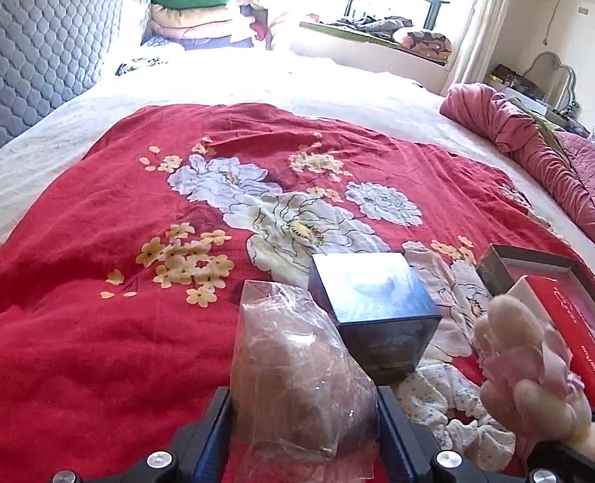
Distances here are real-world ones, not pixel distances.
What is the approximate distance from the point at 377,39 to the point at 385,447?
319.2 cm

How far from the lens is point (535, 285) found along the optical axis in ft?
0.718

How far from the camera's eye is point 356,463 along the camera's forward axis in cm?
8.4

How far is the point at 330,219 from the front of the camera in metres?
0.385

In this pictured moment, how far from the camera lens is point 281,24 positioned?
7.037ft

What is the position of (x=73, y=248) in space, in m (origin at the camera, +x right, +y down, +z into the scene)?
(-0.209, -0.004, 0.264)

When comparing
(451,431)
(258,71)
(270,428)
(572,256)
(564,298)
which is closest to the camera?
(270,428)

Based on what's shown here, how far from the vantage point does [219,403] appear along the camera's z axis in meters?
0.094

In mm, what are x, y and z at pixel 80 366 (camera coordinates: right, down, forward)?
(-149, 77, 182)

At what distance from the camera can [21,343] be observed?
17.5cm

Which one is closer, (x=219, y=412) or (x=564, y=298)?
(x=219, y=412)

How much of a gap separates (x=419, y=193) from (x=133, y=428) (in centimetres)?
48.0

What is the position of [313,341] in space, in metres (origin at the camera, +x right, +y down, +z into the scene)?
(0.005, 0.030, 0.099)

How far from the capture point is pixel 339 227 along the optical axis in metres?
0.380

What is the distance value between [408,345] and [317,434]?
5.92 inches

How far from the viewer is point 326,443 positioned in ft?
0.252

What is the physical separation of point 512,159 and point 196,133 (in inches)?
38.35

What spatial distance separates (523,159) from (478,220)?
0.661 metres

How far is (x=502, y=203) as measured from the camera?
20.66 inches

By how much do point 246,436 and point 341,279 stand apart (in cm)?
14.9

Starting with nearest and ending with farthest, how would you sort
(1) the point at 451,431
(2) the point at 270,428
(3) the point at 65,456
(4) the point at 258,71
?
(2) the point at 270,428, (3) the point at 65,456, (1) the point at 451,431, (4) the point at 258,71

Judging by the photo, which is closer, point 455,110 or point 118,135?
point 118,135
